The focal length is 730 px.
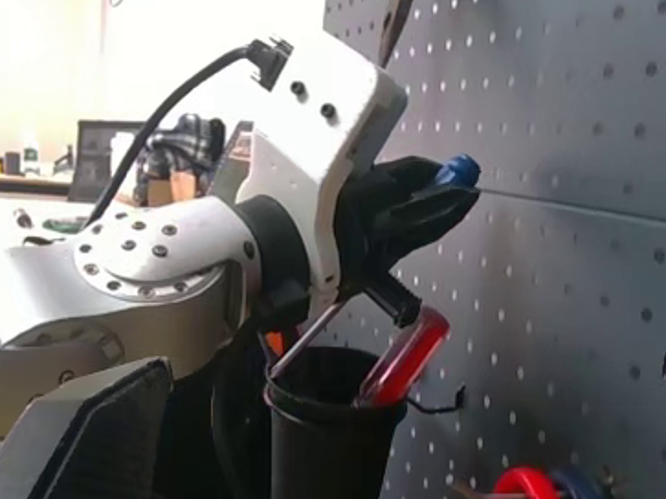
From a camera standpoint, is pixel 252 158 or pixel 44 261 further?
pixel 252 158

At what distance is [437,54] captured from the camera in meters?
0.433

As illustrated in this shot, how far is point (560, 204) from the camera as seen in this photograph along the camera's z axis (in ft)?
1.067

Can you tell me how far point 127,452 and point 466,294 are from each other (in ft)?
1.041

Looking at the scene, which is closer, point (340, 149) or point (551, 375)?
point (340, 149)

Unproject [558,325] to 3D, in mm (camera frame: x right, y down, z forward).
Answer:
(100, 34, 319)

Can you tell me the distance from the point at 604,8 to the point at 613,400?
0.161 m

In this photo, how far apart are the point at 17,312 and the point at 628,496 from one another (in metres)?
0.230

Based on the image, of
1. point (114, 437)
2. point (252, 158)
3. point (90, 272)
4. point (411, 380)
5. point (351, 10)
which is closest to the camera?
point (114, 437)

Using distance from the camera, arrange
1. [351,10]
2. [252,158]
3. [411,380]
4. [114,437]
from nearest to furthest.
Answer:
[114,437] → [252,158] → [411,380] → [351,10]

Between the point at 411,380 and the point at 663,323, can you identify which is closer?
the point at 663,323

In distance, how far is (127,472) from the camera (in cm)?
8.7

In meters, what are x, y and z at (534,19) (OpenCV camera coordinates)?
(0.095, -0.107, 0.348)

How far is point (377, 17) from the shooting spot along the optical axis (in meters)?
0.520

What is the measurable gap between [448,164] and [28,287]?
0.671ft

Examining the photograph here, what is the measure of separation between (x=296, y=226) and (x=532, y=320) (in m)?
0.127

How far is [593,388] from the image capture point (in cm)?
29.4

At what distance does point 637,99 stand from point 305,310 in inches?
6.01

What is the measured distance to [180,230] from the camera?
26.3 centimetres

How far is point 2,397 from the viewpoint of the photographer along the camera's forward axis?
0.772 feet

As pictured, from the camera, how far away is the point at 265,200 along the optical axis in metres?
0.288

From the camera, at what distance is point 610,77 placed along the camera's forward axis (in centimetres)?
29.8

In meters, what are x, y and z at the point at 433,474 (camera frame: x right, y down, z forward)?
(0.059, 0.131, 0.412)
